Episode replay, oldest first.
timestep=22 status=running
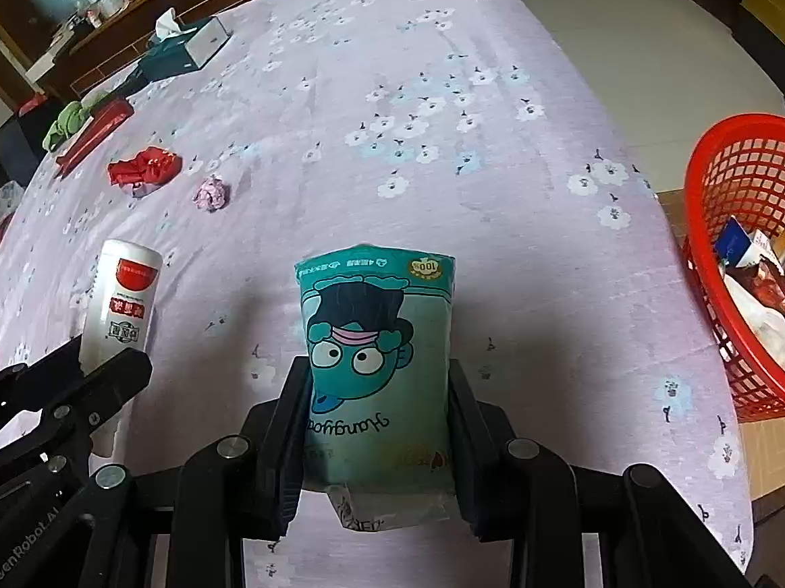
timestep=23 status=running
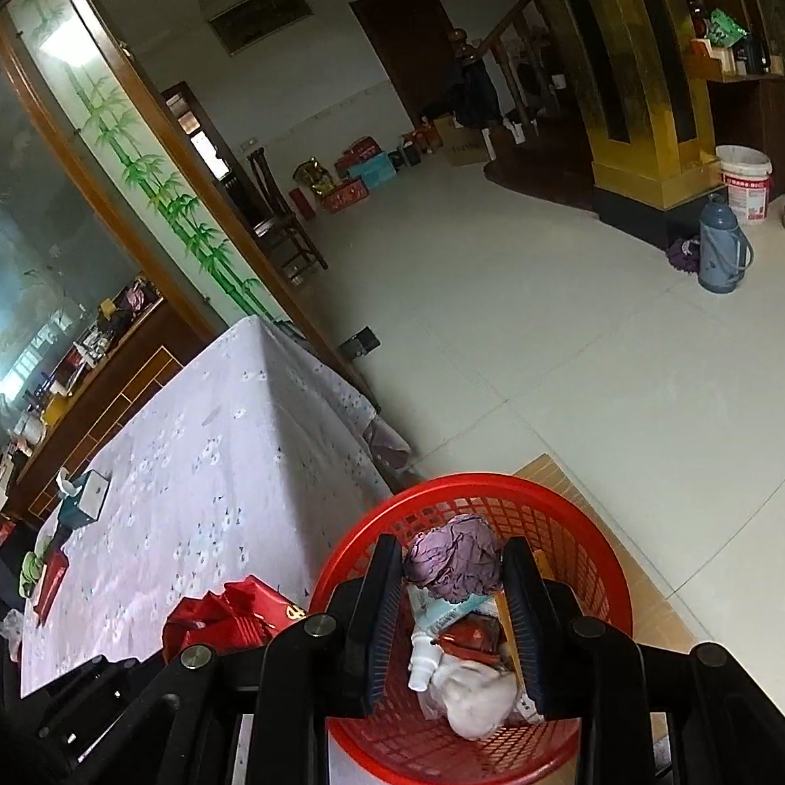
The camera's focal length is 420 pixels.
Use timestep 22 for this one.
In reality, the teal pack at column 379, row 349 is 0.03 m wide.
